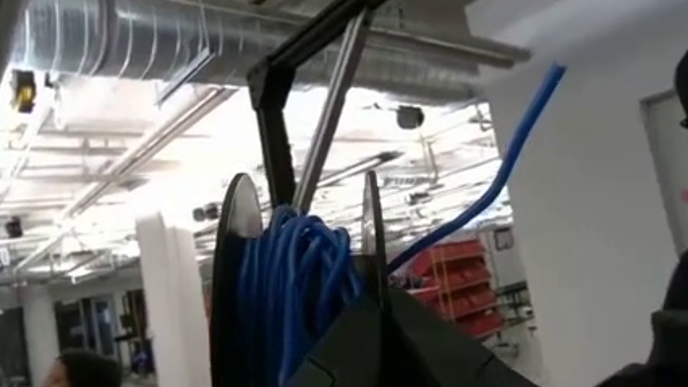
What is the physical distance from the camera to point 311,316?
0.11 m

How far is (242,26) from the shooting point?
9.360 ft

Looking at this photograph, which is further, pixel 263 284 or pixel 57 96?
pixel 57 96

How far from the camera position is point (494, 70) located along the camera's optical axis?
373.4cm

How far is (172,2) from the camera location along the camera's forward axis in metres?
2.61

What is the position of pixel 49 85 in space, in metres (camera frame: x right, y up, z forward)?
(-1.872, 0.687, 3.294)

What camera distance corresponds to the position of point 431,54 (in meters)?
3.56

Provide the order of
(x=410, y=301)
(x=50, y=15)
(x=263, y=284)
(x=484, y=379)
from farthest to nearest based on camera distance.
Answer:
(x=50, y=15) → (x=263, y=284) → (x=410, y=301) → (x=484, y=379)

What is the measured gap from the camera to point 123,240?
5.04 metres

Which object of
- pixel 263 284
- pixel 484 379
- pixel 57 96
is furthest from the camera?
pixel 57 96

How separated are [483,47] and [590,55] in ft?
2.10

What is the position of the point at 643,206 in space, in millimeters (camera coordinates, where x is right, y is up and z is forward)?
(1772, -80, 3139)

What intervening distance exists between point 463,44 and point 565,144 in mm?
919

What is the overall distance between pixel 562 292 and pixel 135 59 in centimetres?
298.2

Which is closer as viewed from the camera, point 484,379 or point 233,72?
point 484,379

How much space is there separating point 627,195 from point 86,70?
309.3 centimetres

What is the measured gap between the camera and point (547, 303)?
3.60 metres

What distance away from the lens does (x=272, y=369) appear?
0.11 meters

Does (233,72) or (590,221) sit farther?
(590,221)

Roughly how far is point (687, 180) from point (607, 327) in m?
1.02

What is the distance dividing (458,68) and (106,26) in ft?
7.91

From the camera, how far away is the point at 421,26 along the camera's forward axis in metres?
3.17

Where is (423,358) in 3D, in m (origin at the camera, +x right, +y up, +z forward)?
(0.011, -0.023, 0.073)
